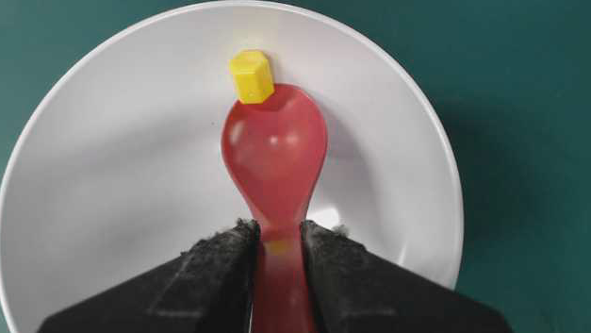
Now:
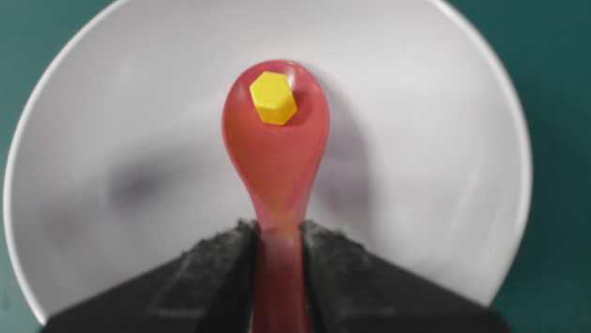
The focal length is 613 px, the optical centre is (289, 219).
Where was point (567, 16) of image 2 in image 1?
[533, 39]
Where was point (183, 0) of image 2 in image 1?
[163, 40]
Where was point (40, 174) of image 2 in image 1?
[35, 199]
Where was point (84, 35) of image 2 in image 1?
[73, 75]
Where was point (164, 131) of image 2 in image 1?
[150, 153]
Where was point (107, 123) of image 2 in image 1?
[97, 149]
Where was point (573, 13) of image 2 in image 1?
[538, 37]
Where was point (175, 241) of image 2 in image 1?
[161, 254]
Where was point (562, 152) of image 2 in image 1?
[521, 171]
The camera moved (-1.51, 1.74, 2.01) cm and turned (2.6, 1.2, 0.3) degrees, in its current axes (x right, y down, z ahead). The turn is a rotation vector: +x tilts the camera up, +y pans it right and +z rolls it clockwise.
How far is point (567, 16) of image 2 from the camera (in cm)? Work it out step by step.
Match in image 1: (533, 39)
Lens distortion: small
With the camera's turn undone = (533, 39) rotated by (-2.6, -1.2, -0.3) degrees = (515, 69)
Disparity in y = 69 − 16 = 53 px
Pixels from centre = 69 − 219 = -150 px
Depth = (focal length × move down − pixels from centre × move ahead) ÷ disparity = (613 × 1.74 − (-150) × 2.01) ÷ 53 = (1066.62 − (-301.5)) ÷ 53 = 1368.12 ÷ 53 = 25.8 cm
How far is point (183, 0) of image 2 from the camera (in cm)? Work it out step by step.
Match in image 1: (163, 40)
Lens distortion: small
With the camera's turn undone = (163, 40) rotated by (-2.6, -1.2, -0.3) degrees = (150, 70)
Disparity in y = 70 − 0 = 70 px
Pixels from centre = 70 − 219 = -149 px
Depth = (focal length × move down − pixels from centre × move ahead) ÷ disparity = (613 × 1.74 − (-149) × 2.01) ÷ 70 = (1066.62 − (-299.49)) ÷ 70 = 1366.11 ÷ 70 = 19.5 cm
